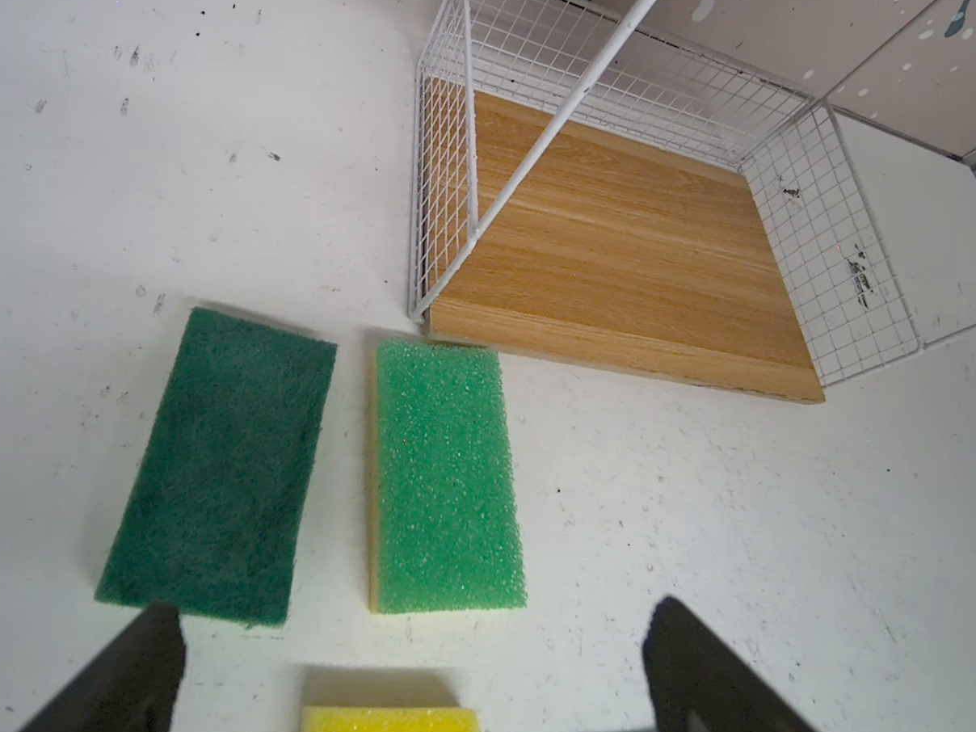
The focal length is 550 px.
If the dark green sponge at (212, 517) and the shelved green sponge at (443, 500) traded places, would the shelved green sponge at (443, 500) then be on the left or right of the dark green sponge at (212, 517) in the photo?
A: right
B: left
Answer:
B: left
Of the shelved green sponge at (443, 500) or the dark green sponge at (212, 517), which one would someone be wrong to call the one on the left in this photo?
A: the shelved green sponge
B: the dark green sponge
Answer:
A: the shelved green sponge
